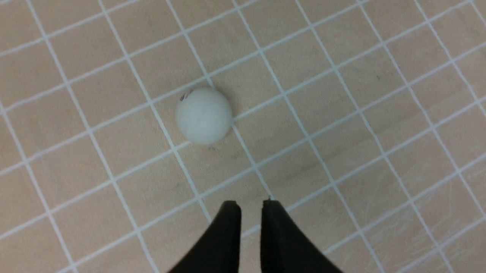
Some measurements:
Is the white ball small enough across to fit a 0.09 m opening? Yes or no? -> yes
